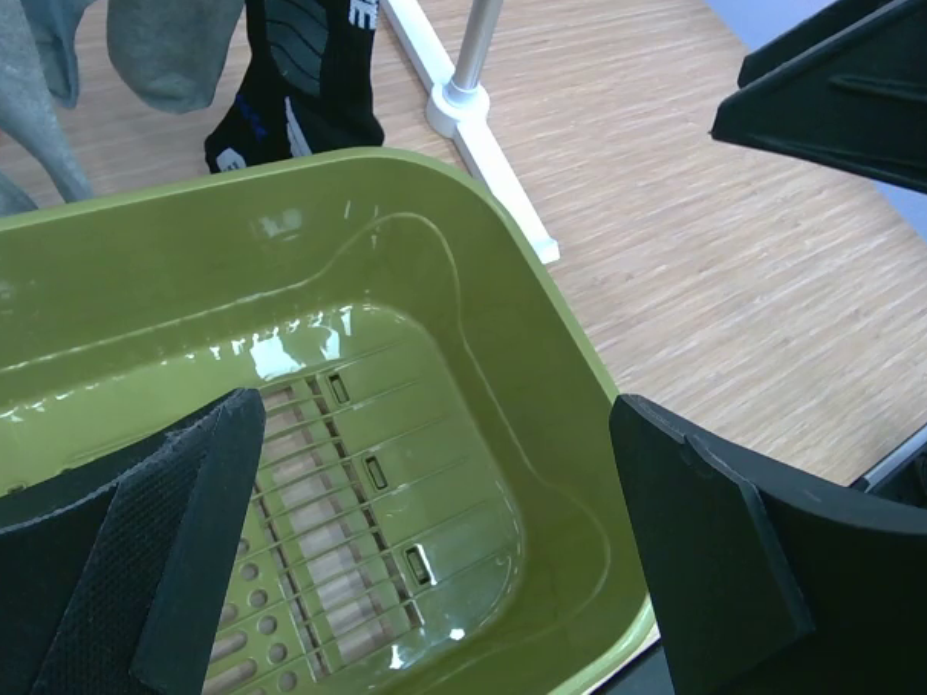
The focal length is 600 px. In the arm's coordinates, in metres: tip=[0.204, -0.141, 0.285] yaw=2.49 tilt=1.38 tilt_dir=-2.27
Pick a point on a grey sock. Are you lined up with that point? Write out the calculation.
Grey sock: pixel (0, 75)
Where the gripper would land, going straight down: (349, 554)
Offset right in the image ≈ -0.176 m
Offset up in the image ≈ 0.164 m
Image right, in the arm's axes = (cos(yaw), sin(yaw)) = (cos(2.49), sin(2.49)) = (-0.795, 0.606)
Image up, in the arm's axes = (-sin(yaw), cos(yaw)) = (-0.606, -0.795)
Move = offset right × image right + offset up × image up = -0.176 × (-0.795, 0.606) + 0.164 × (-0.606, -0.795) = (0.041, -0.237) m
Target = tip + move = (0.204, -0.141) + (0.041, -0.237) = (0.245, -0.378) m
Distance to move = √(0.041² + (-0.237)²) = 0.241 m
Lined up (within 0.02 m)? 0.241 ≥ 0.02, so no
